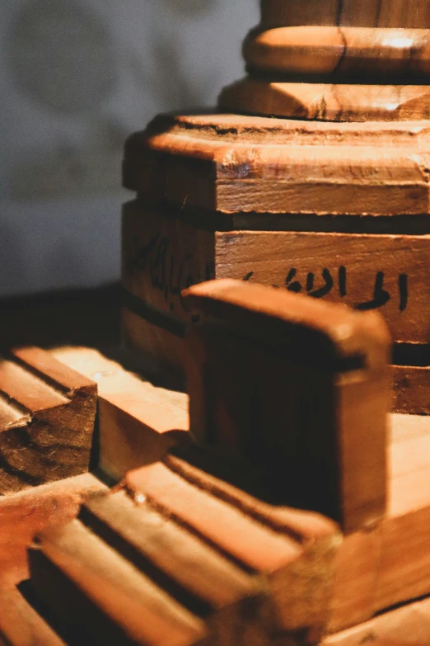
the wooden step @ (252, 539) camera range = 36.0 cm
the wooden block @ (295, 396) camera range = 36.8 cm
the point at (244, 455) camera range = 39.6 cm
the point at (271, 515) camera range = 36.6 cm
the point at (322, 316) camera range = 35.5 cm
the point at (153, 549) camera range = 36.2 cm
